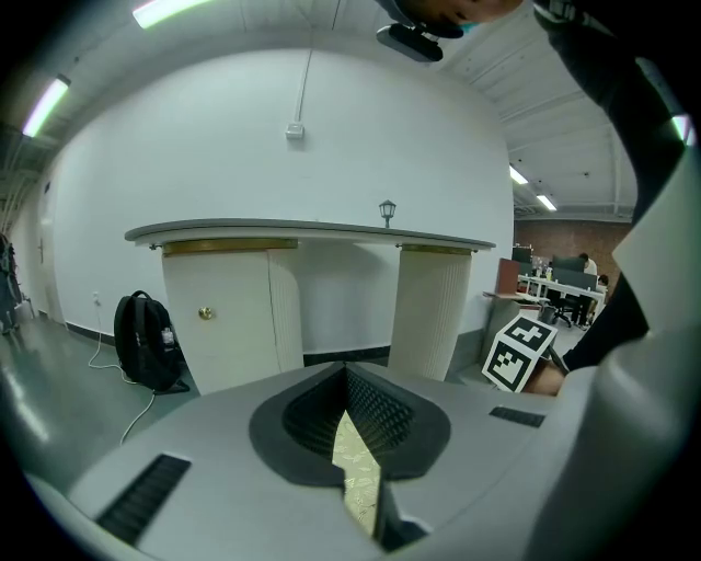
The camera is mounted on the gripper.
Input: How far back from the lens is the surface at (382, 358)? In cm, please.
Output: 101.2 centimeters, roughly.
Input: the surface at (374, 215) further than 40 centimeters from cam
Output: yep
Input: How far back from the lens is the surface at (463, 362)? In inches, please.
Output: The depth is 47.8 inches.
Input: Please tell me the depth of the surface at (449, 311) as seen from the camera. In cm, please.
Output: The depth is 51.9 centimeters.
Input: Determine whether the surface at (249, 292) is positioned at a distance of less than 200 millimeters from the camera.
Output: nope
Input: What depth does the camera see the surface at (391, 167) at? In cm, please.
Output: Close to 81.3 centimeters.
